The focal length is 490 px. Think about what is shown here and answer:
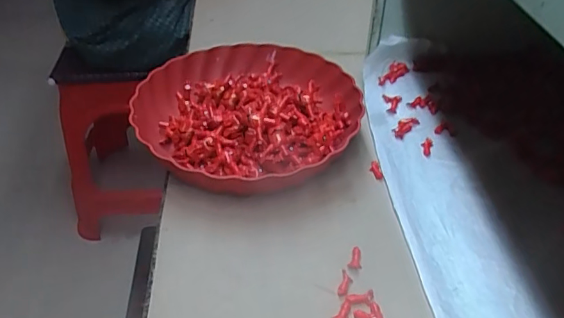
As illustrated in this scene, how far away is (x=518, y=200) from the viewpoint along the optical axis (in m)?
0.45

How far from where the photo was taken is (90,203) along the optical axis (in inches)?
49.93

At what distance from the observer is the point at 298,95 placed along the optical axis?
1.655 ft

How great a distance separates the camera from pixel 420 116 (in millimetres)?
543

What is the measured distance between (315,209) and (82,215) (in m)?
1.02

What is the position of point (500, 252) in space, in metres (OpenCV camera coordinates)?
(0.184, 0.078, 0.410)

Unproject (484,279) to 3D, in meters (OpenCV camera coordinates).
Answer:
(0.161, 0.096, 0.388)

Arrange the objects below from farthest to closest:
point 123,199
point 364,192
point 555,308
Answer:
point 123,199, point 364,192, point 555,308

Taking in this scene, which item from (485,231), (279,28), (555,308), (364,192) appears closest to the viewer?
(555,308)

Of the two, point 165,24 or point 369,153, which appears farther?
point 165,24

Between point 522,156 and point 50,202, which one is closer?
point 522,156

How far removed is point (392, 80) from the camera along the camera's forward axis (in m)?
0.59

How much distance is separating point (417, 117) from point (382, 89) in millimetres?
65

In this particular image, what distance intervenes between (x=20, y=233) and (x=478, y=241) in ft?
5.63

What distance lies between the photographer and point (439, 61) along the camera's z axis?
0.60m

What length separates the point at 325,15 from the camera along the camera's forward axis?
924 millimetres

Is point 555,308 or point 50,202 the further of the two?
point 50,202

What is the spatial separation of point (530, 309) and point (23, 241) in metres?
1.78

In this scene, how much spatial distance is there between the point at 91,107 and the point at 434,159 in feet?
2.85

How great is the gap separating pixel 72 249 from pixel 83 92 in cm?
85.2

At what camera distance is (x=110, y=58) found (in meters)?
1.00

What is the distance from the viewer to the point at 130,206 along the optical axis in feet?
4.03

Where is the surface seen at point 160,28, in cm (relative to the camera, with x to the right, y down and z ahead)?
(-23.7, -25.4, 95.2)
